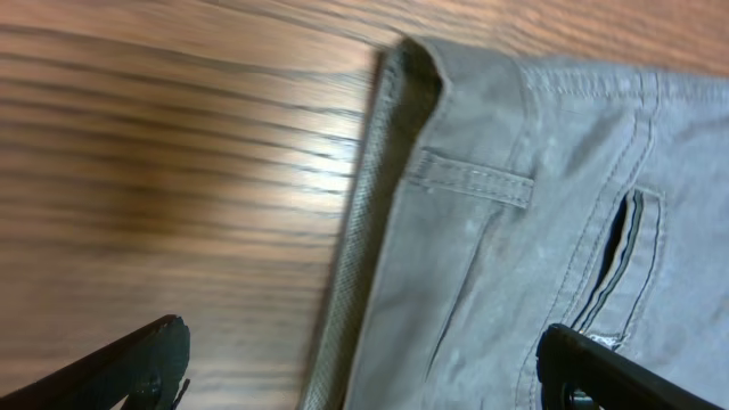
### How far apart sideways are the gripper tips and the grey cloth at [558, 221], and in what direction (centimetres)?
right 9.0 centimetres

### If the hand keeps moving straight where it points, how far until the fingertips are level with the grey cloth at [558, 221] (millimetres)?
80 millimetres

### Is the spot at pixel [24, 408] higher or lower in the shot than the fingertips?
lower

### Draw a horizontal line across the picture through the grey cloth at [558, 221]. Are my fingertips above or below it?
below

